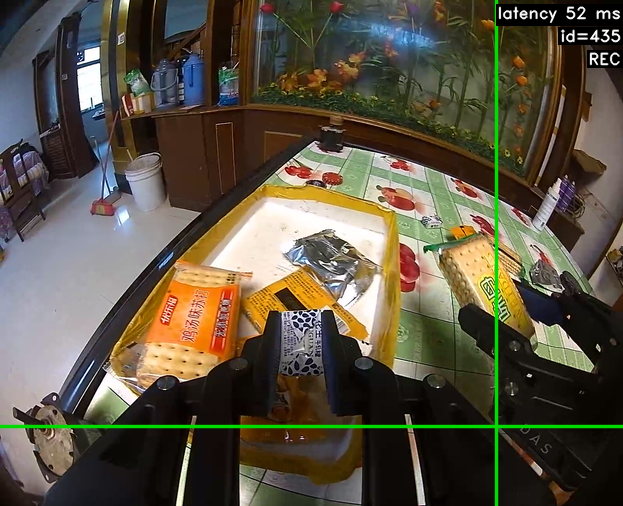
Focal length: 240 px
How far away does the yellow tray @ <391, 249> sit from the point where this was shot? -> About 9.5 inches.
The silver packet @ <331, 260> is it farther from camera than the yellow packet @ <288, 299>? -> Yes.
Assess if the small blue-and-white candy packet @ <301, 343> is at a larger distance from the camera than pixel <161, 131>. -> No.
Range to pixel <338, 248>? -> About 10.0 inches.
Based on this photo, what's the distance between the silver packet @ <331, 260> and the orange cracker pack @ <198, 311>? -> About 5.5 inches.
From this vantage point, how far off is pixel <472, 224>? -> About 14.9 inches.
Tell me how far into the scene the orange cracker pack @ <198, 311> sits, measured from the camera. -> About 5.8 inches.
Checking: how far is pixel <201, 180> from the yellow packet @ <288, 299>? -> About 56.7 inches.
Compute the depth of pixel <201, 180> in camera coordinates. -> About 55.2 inches.
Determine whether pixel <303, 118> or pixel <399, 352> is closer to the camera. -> Pixel <399, 352>.
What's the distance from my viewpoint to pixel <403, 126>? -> About 41.6 inches.
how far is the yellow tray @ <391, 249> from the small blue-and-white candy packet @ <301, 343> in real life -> About 6.8 inches.
